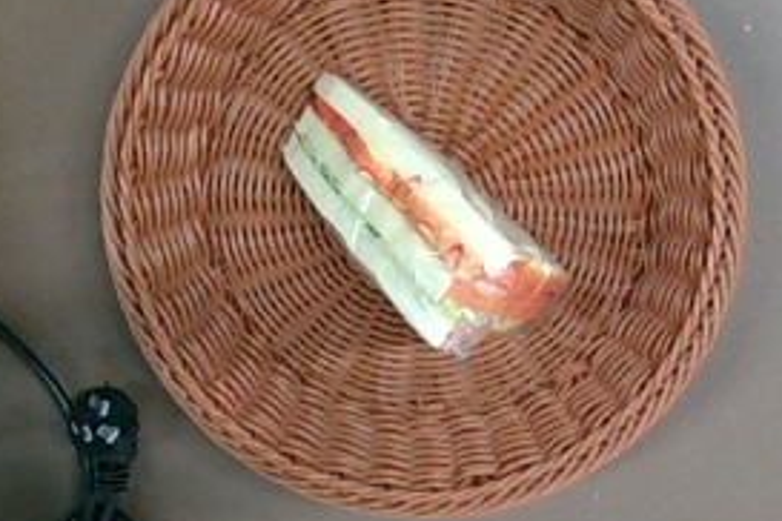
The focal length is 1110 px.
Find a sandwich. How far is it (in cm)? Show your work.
Position in the image: (419, 216)
Endpoints: (360, 265), (453, 172)
Apparent size = √((453 − 360)² + (265 − 172)²) = 132 px
Real size ≈ 5.5 cm
Distance from the camera = focal length × real size ÷ apparent size = 1110 × 5.5 ÷ 132 = 46.2 cm
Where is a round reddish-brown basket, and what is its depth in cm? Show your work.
Position in the image: (597, 32)
Endpoints: (101, 196), (746, 196)
Apparent size = 746 − 101 = 645 px
Real size ≈ 29.2 cm
Distance from the camera = focal length × real size ÷ apparent size = 1110 × 29.2 ÷ 645 = 50.3 cm
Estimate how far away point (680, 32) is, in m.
0.48
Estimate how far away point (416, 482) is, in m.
0.54
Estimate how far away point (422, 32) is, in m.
0.53
